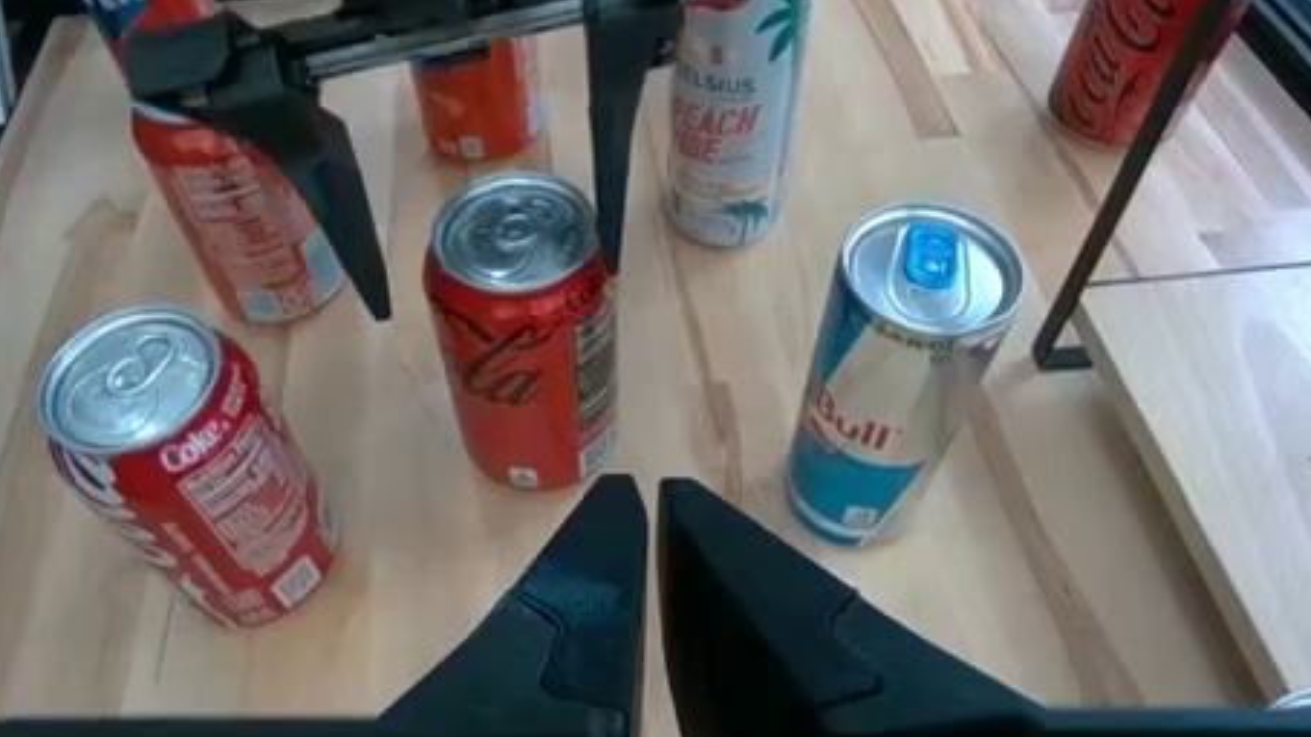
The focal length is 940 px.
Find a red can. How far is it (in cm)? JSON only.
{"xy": [521, 328], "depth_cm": 29.7}
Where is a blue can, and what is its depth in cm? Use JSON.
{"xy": [890, 374], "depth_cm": 27.4}
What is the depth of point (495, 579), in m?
0.362
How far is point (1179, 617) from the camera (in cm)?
33.8
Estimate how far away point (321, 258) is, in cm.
42.9
